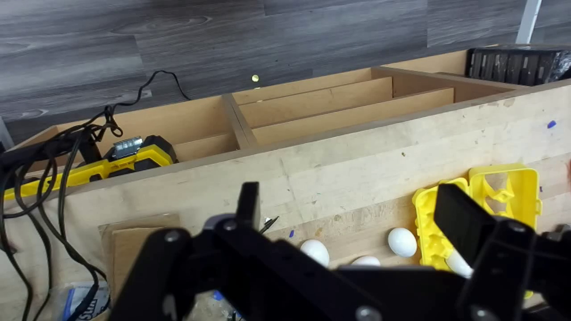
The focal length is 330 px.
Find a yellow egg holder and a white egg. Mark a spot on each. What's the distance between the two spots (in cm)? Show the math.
Yellow egg holder: at (518, 194), depth ~ 57.9 cm
White egg: at (401, 237), depth ~ 56.2 cm
Offset across the image ~ 22.5 cm
Depth offset = 57.9 - 56.2 = 1.7 cm
Distance = sqrt(offset across the image**2 + depth offset**2) = sqrt(22.5**2 + 1.7**2) = 22.6 cm
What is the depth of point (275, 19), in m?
1.29
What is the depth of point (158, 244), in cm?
10.2
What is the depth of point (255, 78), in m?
1.36
